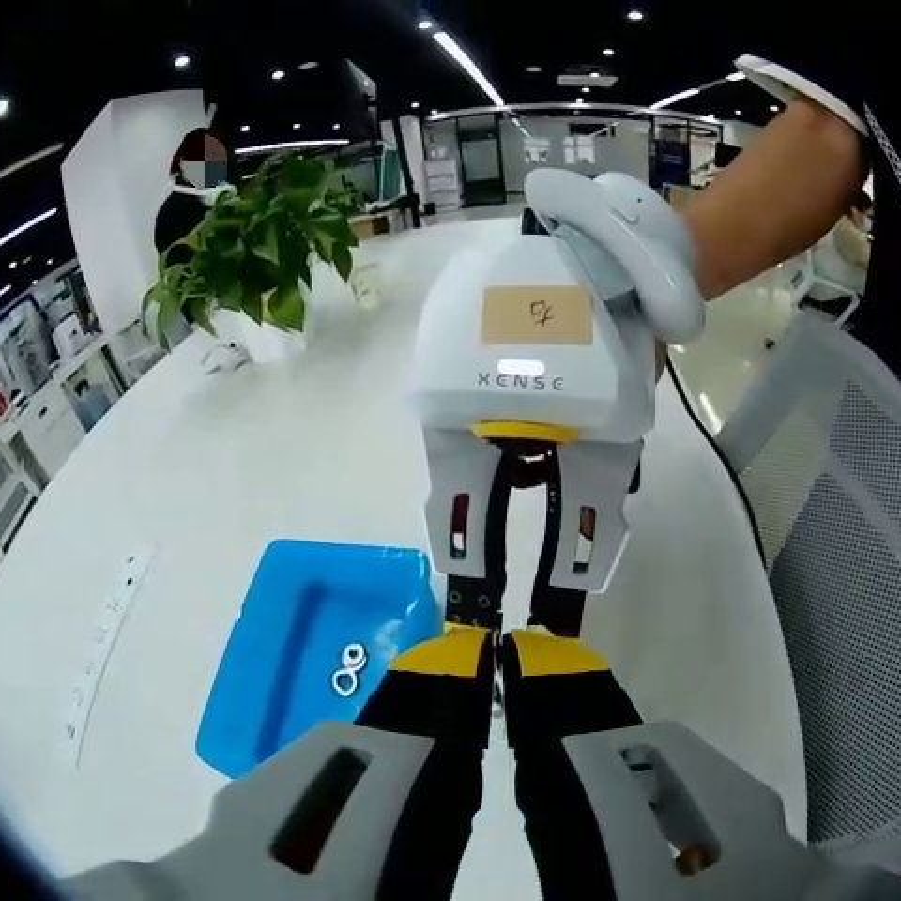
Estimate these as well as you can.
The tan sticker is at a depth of 4 inches.
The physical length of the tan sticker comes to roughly 1 inch.
